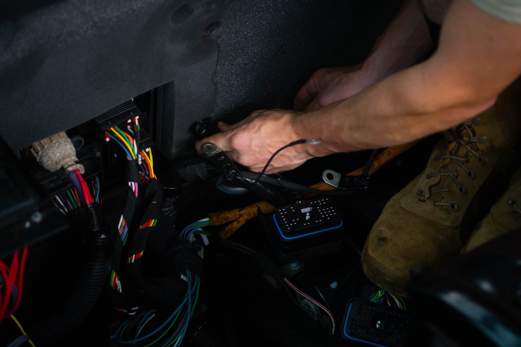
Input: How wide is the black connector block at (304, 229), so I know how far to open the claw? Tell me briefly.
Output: For the black connector block at (304, 229), the width is 8.4 centimetres.
